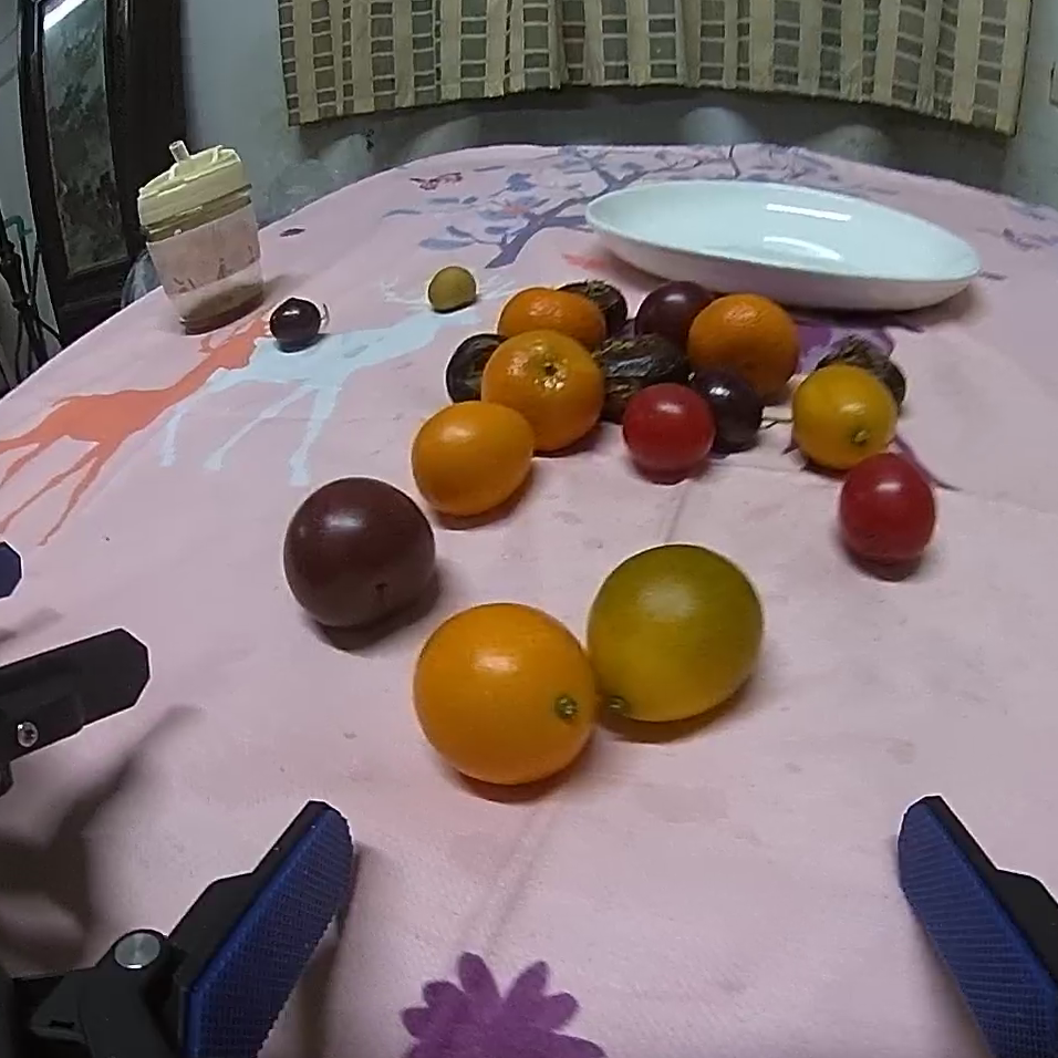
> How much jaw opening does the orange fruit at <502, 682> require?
Roughly 4 cm.
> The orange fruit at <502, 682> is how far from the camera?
12 cm, roughly.
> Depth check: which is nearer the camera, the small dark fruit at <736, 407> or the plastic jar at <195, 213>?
Pretty sure it's the small dark fruit.
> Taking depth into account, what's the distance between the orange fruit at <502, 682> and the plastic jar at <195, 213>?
Around 41 cm.
